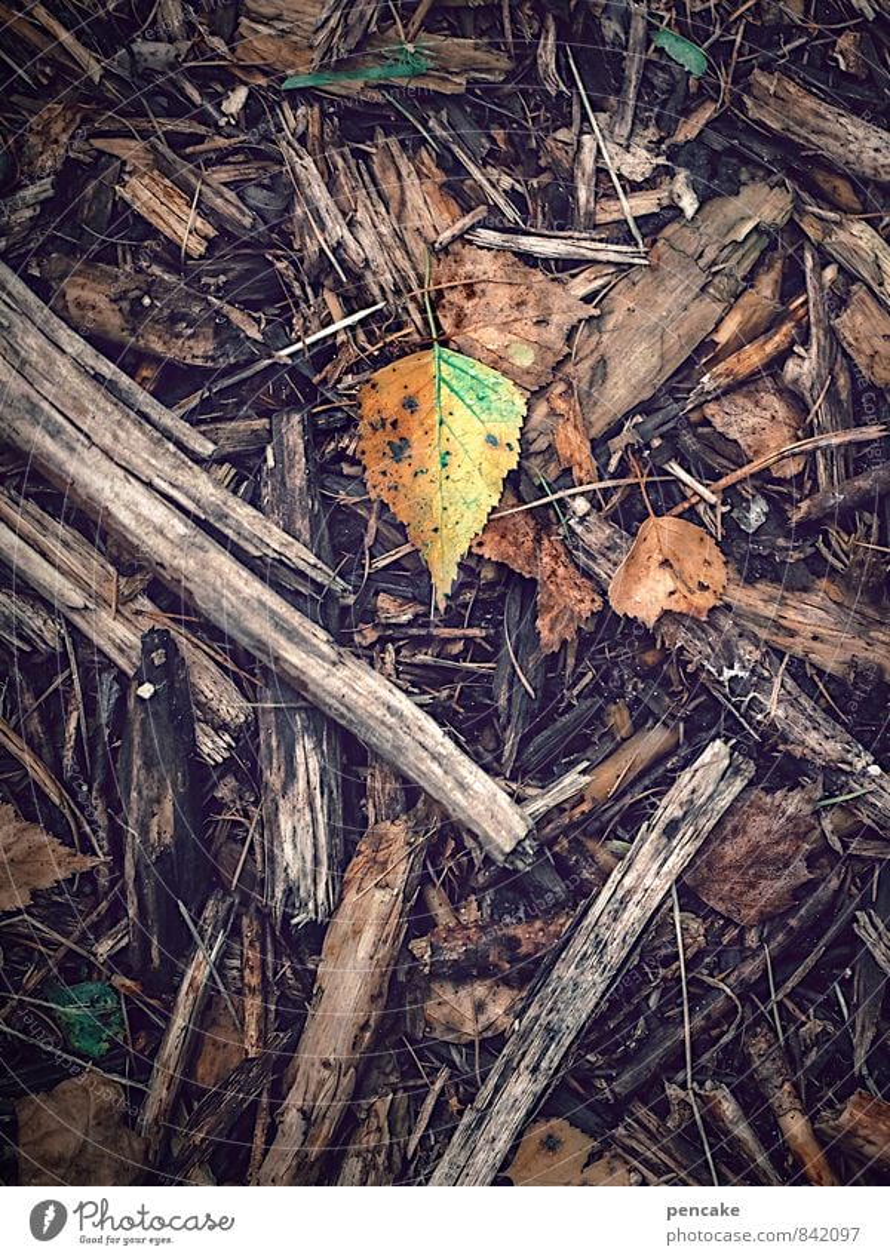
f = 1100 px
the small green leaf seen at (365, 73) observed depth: 0.208 m.
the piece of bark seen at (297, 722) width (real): 0.011 m.
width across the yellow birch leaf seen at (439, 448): 0.029 m.
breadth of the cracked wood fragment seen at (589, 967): 0.011 m.
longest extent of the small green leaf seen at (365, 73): 0.029 m.
